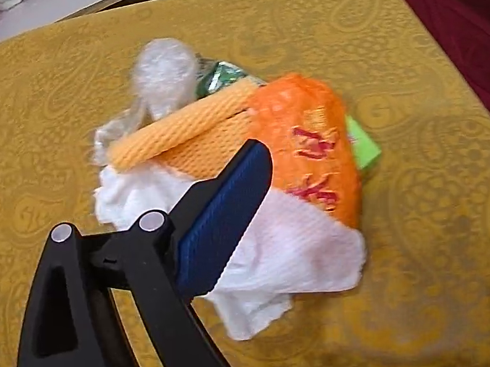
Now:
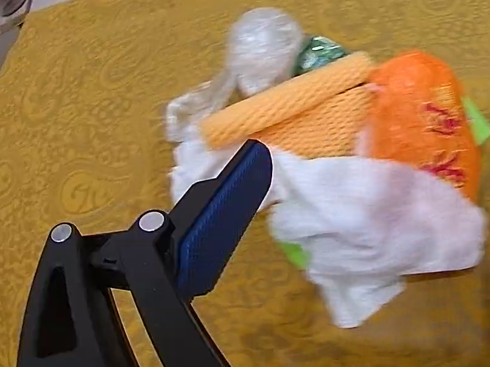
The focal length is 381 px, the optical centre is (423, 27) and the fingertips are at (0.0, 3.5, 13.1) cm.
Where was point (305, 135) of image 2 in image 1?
[202, 157]
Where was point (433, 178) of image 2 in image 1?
[301, 201]
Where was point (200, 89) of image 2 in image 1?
[122, 116]
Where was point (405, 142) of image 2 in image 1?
[274, 166]
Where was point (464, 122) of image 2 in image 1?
[341, 144]
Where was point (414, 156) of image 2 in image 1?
[282, 180]
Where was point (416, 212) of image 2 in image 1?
[285, 234]
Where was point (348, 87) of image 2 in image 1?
[236, 111]
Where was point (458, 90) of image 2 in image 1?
[335, 112]
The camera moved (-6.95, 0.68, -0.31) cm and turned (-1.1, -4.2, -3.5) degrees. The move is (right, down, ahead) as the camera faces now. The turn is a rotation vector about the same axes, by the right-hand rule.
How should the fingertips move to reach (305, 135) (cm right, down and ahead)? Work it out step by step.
Match in image 1: (202, 157)
Lens distortion: too large to triangulate
Depth ≈ 25.4 cm
Right of the camera ≈ -8.3 cm
Down from the camera ≈ 7.7 cm
Offset = (right, down, depth) - fingertips = (-8.3, 7.7, 25.4) - (0.0, 3.5, 13.1) = (-8.3, 4.2, 12.3) cm
Between the fingers? no
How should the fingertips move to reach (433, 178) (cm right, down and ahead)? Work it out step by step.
Match in image 1: (301, 201)
Lens distortion: too large to triangulate
Depth ≈ 20.9 cm
Right of the camera ≈ 0.6 cm
Down from the camera ≈ 8.8 cm
Offset = (right, down, depth) - fingertips = (0.6, 8.8, 20.9) - (0.0, 3.5, 13.1) = (0.6, 5.3, 7.8) cm
Between the fingers? no
